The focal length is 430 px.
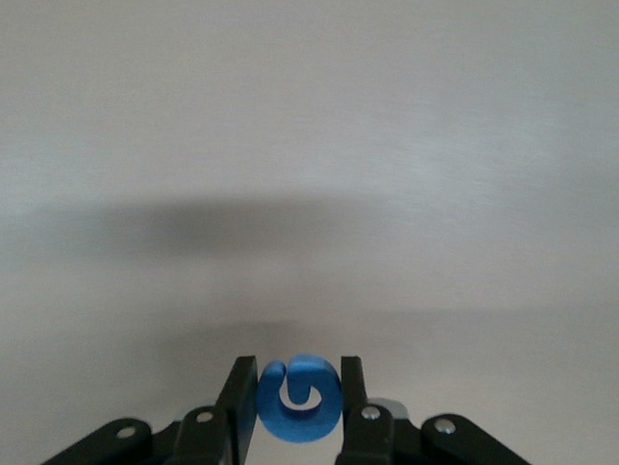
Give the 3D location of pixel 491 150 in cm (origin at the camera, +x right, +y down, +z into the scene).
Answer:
(9.4, -4.2, 21.5)

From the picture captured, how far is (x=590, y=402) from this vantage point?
0.23 metres

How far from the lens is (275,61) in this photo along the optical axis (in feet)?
0.70

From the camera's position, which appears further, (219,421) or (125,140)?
(125,140)

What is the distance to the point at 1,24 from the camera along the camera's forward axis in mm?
214

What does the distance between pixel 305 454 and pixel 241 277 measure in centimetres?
10.2

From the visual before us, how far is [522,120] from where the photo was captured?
0.700 feet

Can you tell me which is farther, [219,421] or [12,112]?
[12,112]

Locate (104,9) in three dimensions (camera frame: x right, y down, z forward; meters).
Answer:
(-0.102, -0.111, 0.212)

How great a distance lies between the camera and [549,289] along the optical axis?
22.1 cm

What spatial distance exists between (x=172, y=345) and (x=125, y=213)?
0.07 meters

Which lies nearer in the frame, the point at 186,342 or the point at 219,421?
the point at 219,421

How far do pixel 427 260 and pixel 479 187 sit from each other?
0.05m

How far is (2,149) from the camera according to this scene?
22.0 cm

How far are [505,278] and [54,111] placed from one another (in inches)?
9.74

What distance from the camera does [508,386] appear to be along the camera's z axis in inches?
8.90

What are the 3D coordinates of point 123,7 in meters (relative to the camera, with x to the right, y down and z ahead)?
(-0.093, -0.112, 0.212)

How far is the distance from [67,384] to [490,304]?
0.747ft

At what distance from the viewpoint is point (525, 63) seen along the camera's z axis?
211mm

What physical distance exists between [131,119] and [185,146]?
3.0cm

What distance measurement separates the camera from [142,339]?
0.746ft
